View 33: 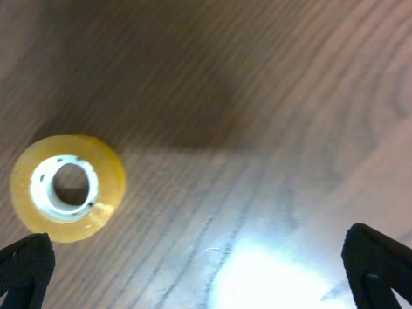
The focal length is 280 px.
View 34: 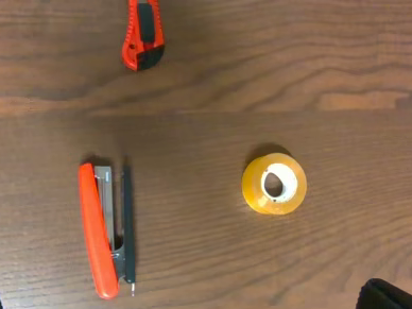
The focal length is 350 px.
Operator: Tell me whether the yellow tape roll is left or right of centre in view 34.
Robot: right
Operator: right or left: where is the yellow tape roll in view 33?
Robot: left
